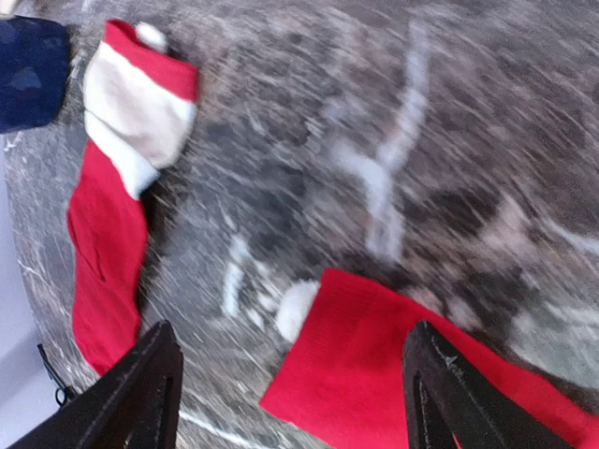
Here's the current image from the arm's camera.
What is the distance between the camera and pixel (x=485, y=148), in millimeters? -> The depth is 72 millimeters.
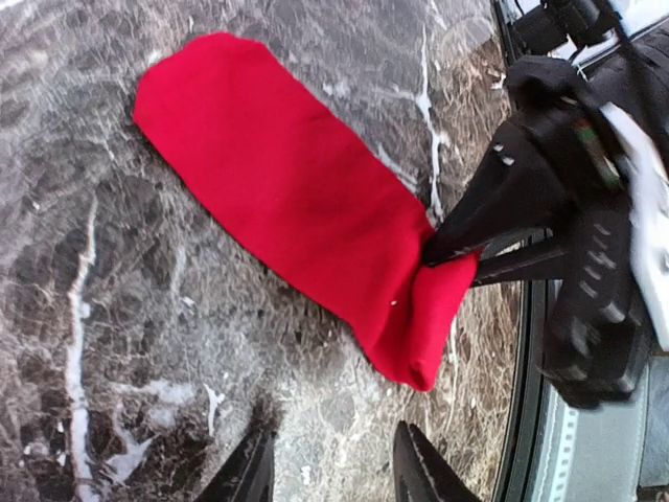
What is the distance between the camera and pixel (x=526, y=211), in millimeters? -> The depth is 120 millimeters.
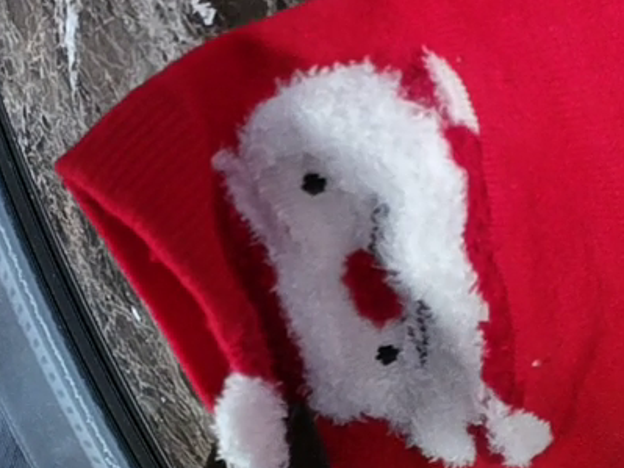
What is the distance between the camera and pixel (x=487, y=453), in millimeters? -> The depth is 73 millimeters.
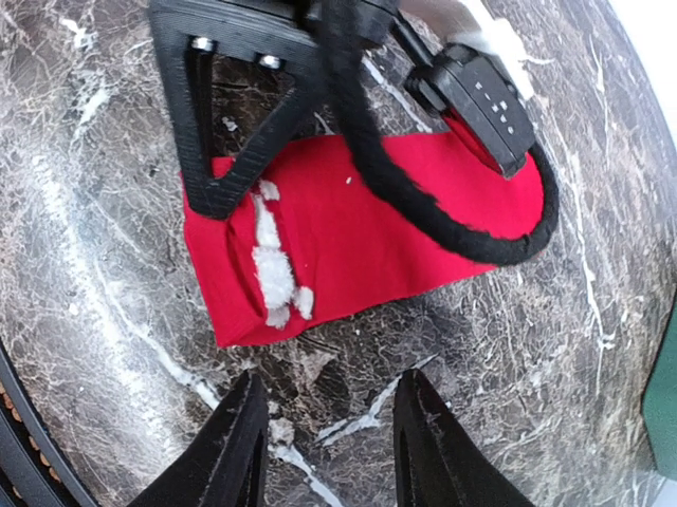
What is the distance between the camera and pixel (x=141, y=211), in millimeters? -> The depth is 136 millimeters.
